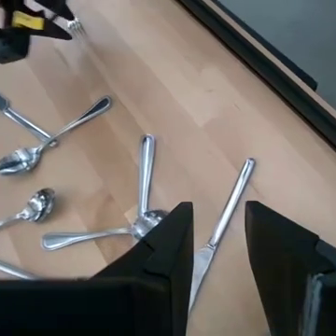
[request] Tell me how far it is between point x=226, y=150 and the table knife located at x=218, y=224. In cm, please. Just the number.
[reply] 9.1
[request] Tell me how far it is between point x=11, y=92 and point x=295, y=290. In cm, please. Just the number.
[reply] 52.4
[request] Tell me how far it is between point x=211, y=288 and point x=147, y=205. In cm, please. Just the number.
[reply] 12.0
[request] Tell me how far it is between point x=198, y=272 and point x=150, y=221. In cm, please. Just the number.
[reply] 7.6
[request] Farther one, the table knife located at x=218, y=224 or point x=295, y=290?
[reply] table knife located at x=218, y=224
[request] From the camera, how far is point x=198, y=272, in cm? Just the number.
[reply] 33.1
